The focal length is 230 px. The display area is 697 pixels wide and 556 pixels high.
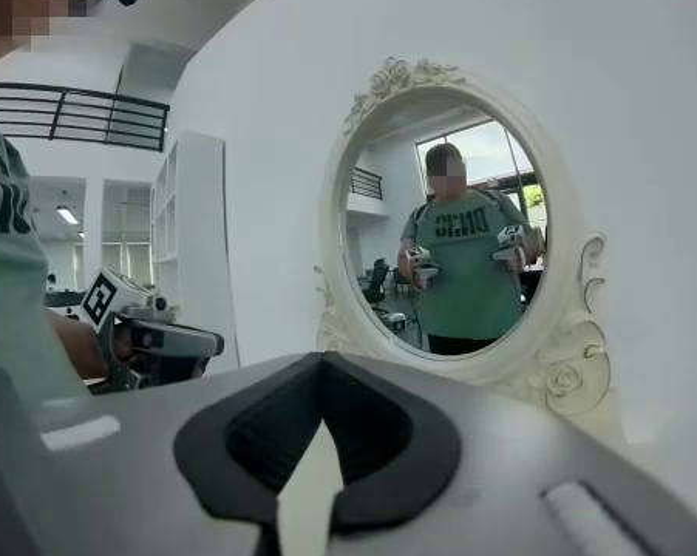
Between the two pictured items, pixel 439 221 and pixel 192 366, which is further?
pixel 439 221

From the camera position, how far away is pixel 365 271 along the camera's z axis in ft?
1.99

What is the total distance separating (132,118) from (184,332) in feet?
13.33

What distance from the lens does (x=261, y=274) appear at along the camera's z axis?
0.88m

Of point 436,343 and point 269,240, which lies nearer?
point 436,343

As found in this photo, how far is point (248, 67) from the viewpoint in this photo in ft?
2.73

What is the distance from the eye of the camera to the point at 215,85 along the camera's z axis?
1.12m

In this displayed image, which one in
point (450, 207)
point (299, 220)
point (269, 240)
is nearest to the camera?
point (450, 207)

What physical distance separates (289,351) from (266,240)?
0.41 metres

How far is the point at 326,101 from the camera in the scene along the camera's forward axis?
56.3 centimetres

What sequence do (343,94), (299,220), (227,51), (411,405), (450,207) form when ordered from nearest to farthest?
(411,405), (450,207), (343,94), (299,220), (227,51)

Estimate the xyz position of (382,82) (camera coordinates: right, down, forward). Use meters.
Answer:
(0.085, -0.419, 0.401)

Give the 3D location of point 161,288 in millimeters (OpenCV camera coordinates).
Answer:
(-1200, 107, 1258)

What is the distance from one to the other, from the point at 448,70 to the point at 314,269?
0.56 metres

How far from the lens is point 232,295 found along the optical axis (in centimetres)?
109.1

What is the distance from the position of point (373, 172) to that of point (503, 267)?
367 mm

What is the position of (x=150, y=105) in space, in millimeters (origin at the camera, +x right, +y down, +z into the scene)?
(-2938, -2464, 2157)

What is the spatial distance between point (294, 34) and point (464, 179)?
89.5 centimetres

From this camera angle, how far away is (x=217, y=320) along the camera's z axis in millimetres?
1048

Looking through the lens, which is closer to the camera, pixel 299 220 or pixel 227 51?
pixel 299 220

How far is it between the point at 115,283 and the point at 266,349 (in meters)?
0.77

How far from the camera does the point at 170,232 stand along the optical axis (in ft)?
3.35

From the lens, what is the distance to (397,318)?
56.2 cm
